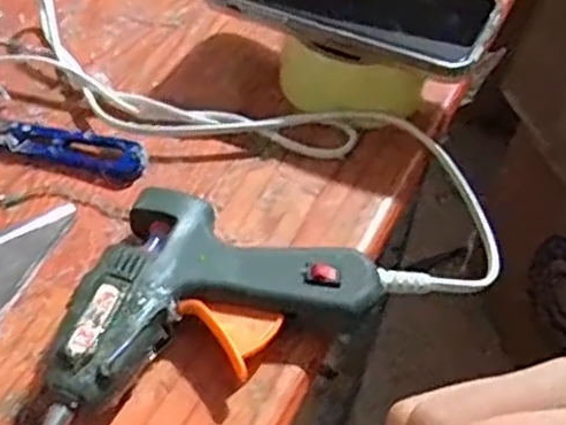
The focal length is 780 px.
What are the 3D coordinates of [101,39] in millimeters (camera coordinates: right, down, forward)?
(-111, -106, 472)

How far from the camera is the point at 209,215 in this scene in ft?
1.128

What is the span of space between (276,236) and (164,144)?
8.6 cm

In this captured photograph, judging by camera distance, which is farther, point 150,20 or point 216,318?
point 150,20

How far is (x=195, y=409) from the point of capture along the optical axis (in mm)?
307

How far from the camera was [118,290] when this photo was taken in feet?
1.004

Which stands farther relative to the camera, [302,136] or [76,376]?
[302,136]

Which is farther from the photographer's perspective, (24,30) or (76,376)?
(24,30)

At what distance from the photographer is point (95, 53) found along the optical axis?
46.1cm

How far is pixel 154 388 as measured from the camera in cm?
31.2

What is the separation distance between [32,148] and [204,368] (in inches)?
6.19

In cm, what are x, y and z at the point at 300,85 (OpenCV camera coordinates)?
(1.0, -7.1, 43.5)

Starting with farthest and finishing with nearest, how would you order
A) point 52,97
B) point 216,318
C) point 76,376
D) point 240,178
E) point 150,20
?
point 150,20 → point 52,97 → point 240,178 → point 216,318 → point 76,376

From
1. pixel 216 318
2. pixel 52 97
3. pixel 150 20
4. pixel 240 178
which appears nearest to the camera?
pixel 216 318

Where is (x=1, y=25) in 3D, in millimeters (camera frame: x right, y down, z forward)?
(-174, -116, 474)

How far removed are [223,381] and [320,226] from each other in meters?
0.099

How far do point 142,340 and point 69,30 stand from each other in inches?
9.82

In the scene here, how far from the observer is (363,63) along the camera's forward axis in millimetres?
405

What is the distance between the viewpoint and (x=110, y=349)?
28.8cm

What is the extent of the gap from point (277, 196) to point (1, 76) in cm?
18.3

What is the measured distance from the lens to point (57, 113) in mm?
424

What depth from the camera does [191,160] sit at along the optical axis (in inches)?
15.92

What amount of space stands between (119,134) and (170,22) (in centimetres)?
12.0
